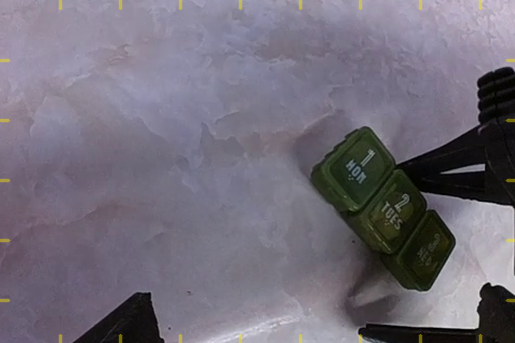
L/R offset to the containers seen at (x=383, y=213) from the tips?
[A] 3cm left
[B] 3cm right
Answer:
[B] 3cm right
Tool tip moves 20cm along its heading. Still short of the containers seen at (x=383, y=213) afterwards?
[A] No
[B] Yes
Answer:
[A] No
